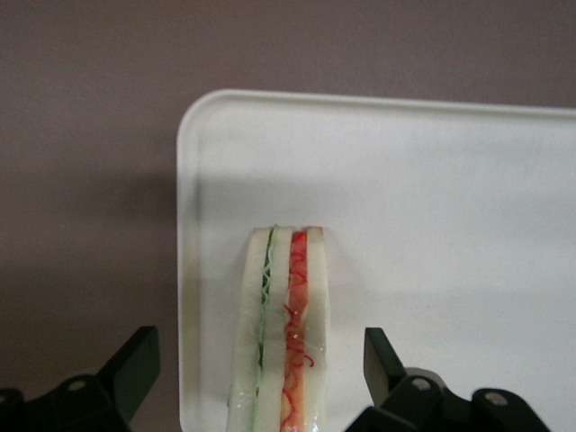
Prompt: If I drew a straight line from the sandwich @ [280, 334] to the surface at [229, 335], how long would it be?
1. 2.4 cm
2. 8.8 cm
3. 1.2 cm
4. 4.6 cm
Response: 2

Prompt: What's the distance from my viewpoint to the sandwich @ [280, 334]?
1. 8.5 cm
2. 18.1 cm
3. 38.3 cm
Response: 2

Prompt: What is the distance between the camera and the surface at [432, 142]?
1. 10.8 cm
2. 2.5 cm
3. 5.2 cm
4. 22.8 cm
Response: 4

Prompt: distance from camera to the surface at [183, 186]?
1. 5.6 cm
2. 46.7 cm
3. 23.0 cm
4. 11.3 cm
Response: 3

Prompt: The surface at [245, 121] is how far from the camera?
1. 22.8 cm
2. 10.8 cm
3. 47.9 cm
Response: 1

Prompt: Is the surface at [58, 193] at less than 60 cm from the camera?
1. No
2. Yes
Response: 2

